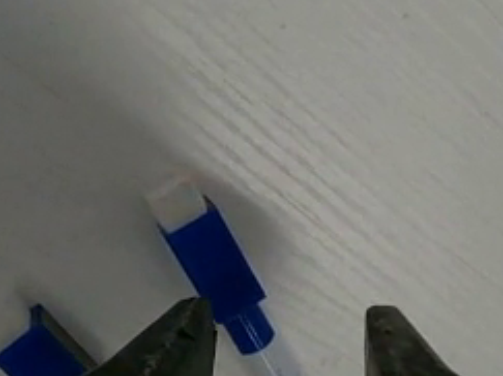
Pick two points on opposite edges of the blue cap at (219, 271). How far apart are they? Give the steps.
Real span ≈ 3.2 cm
Endpoints: (189, 221), (264, 345)
Span in the image = √((264 - 189)² + (345 - 221)²) = 145 px
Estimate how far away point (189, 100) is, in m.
0.16
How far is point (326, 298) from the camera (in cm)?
18.4
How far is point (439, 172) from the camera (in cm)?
18.5
